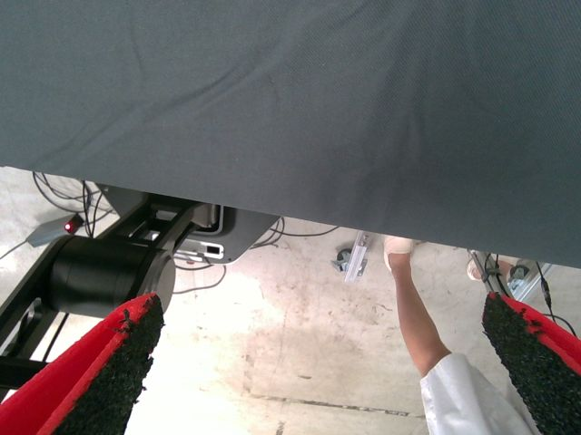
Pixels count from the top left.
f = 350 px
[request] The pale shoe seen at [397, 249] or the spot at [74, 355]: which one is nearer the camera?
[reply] the spot at [74, 355]
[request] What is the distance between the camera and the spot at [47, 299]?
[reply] 0.507 m
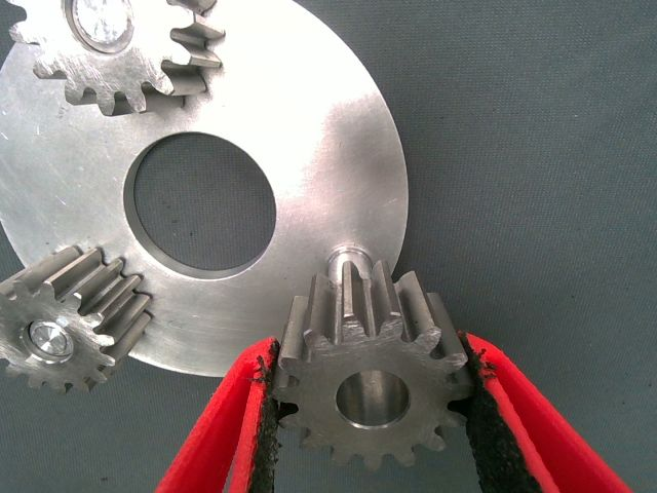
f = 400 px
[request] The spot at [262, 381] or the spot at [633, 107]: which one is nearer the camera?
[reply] the spot at [262, 381]
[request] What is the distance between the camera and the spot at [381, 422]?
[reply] 0.087 m
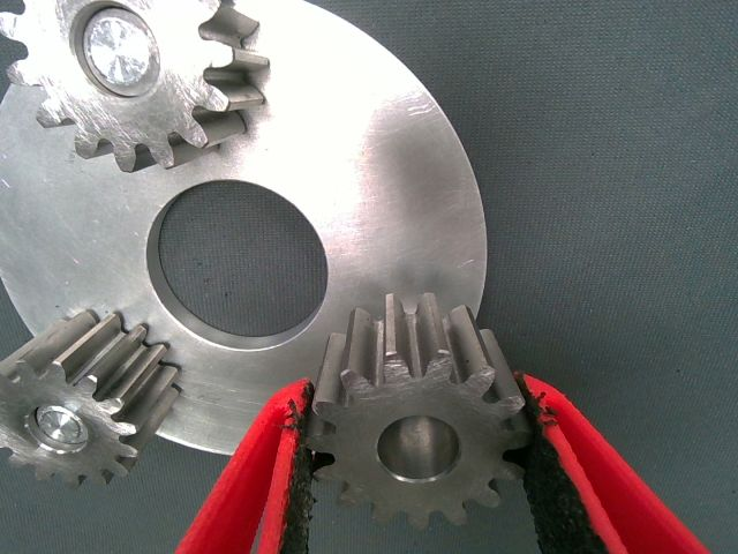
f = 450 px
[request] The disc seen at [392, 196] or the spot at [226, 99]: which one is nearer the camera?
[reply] the spot at [226, 99]
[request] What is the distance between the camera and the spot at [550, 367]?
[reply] 0.142 m
